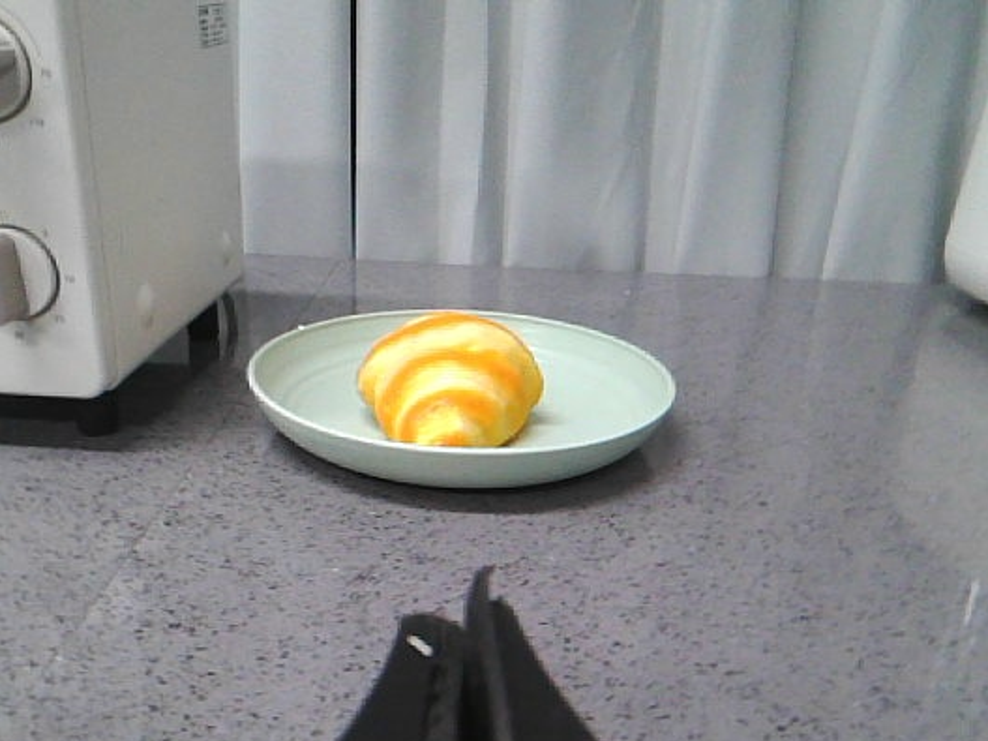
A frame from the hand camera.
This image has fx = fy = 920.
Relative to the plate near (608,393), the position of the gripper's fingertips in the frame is lower.
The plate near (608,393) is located 36.0 centimeters from the end effector's fingertips.
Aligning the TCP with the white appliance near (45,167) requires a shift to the left.
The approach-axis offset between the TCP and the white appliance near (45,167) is 25.9 centimeters.
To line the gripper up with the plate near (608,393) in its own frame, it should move 7.8 centimeters to the right and 7.5 centimeters down.
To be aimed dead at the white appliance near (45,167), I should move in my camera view up.
